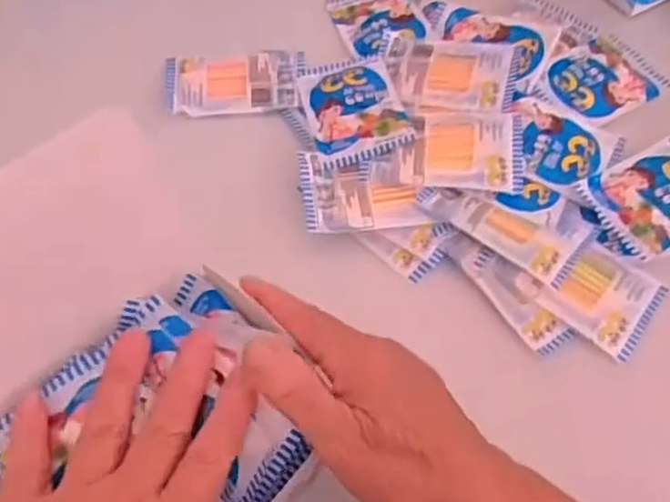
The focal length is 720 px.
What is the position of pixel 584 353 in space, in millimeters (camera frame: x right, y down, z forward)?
(146, 60, 417)

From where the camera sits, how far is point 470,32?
1.743 feet

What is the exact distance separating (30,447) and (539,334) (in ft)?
0.902

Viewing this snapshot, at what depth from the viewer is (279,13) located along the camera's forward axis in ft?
2.335

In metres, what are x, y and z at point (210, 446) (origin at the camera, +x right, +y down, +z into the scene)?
(-0.052, 0.081, 0.297)

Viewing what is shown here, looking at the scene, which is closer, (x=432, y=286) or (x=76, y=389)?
(x=76, y=389)

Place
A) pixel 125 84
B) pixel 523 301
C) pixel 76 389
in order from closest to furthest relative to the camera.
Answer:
pixel 76 389 → pixel 523 301 → pixel 125 84

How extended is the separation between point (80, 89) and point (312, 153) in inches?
11.51

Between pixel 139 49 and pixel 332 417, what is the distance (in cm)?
50.7

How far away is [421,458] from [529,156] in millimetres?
254

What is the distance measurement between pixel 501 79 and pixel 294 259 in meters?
0.192

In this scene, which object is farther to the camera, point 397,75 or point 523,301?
point 397,75

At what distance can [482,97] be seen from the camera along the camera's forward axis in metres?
0.487

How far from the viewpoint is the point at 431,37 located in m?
0.528

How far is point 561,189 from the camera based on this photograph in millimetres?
457

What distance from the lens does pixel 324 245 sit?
0.449 m

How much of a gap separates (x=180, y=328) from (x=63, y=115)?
375mm

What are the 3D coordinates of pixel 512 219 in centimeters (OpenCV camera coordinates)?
(10.9, -1.9, 43.8)

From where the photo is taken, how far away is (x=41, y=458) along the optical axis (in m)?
0.304

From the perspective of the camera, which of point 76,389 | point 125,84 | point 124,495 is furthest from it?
point 125,84

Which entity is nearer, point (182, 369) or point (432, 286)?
point (182, 369)

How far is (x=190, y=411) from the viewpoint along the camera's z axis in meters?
0.314

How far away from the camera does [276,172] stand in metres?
0.466
